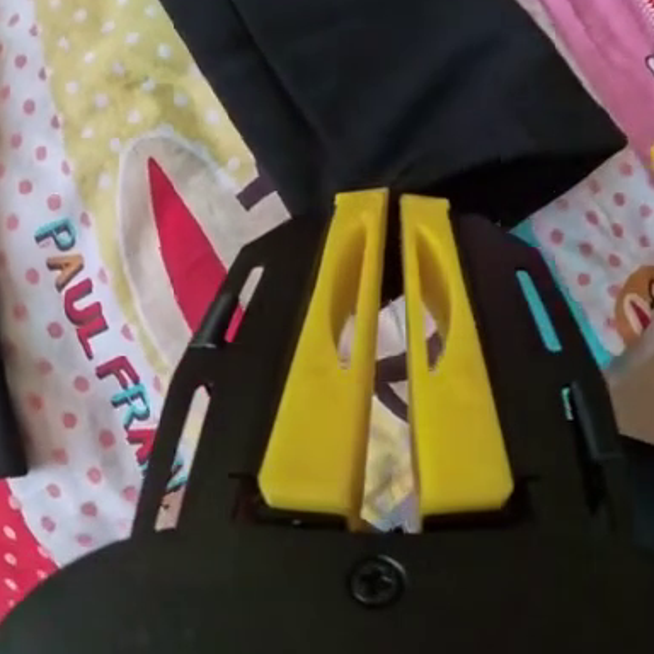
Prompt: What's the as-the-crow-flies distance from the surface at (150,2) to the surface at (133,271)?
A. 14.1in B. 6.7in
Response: B. 6.7in

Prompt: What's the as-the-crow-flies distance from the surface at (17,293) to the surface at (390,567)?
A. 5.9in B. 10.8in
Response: B. 10.8in

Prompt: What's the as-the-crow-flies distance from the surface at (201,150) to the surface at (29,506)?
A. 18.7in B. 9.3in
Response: B. 9.3in

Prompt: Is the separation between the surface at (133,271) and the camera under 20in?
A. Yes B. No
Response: A. Yes

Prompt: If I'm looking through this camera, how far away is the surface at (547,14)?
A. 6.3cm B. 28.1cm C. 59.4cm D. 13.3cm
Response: B. 28.1cm

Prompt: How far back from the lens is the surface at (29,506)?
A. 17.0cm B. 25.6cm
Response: B. 25.6cm

